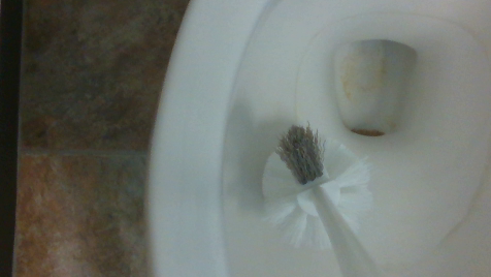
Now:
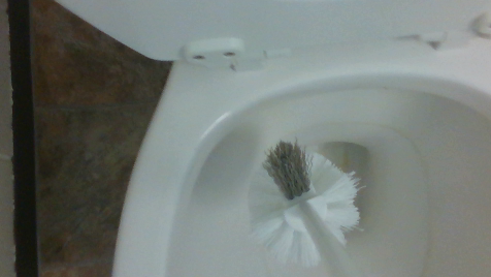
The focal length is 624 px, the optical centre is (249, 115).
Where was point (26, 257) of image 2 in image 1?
[6, 136]
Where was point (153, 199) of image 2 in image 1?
[211, 41]
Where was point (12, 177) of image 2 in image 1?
out of view
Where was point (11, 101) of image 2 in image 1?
out of view
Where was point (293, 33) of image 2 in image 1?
out of view
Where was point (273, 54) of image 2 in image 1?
out of view
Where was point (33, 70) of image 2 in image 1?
out of view
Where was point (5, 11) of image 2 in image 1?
out of view
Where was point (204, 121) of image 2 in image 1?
out of view
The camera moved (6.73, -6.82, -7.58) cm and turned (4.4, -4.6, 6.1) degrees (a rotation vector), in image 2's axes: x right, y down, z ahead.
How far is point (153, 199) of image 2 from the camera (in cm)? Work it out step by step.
Same point in image 1: (211, 41)
Lens distortion: small
Without the rotation = (211, 41) rotated by (-4.4, 4.6, -6.1) degrees = (256, 91)
Disparity in y = 91 - 199 = -108 px
Pixels from centre = 91 - 115 = -24 px
Depth = (focal length · move down - pixels from centre · move ahead) / disparity = (624 · (-6.82) - (-24) · (-7.58)) / (-108) = (-4255.68 - 181.92) / (-108) = -4437.6 / (-108) = 41.1 cm
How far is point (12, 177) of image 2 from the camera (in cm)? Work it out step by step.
Same point in image 1: out of view, so can't triangulate
Estimated depth ≈ 69.9 cm
